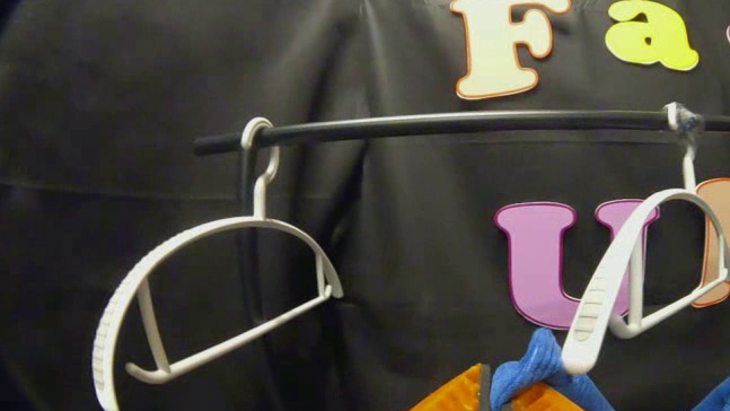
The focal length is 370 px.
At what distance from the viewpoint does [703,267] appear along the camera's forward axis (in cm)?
45.0

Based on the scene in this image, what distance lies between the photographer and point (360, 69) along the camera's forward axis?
0.732m

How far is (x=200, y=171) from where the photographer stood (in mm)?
379

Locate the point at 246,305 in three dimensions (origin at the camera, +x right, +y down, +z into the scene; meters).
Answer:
(-0.105, 0.091, 0.283)

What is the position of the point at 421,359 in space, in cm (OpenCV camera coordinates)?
(9.0, 34.6, 65.3)

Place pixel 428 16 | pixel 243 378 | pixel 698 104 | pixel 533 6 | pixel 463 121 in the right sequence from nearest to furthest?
pixel 463 121 < pixel 243 378 < pixel 698 104 < pixel 533 6 < pixel 428 16

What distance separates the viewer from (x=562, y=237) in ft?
1.902

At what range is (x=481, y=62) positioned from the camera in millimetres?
660

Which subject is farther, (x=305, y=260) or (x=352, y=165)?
(x=352, y=165)

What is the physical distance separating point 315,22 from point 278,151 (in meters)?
0.413

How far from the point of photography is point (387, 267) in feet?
2.239

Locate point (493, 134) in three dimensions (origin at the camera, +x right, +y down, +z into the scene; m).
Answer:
(0.238, -0.153, 0.636)

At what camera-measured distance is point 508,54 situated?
636 millimetres

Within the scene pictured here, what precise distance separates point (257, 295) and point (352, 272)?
1.356 feet

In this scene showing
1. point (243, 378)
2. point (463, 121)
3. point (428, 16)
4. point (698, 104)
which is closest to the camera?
point (463, 121)

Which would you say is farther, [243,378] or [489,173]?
[489,173]

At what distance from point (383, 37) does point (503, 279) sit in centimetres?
65.4

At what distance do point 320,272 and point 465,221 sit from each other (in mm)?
339

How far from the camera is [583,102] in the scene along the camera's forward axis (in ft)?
1.893

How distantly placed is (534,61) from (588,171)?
0.930ft

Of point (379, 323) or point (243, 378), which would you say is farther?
point (379, 323)

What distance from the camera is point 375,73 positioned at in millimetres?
743

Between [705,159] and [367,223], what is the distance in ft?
2.266
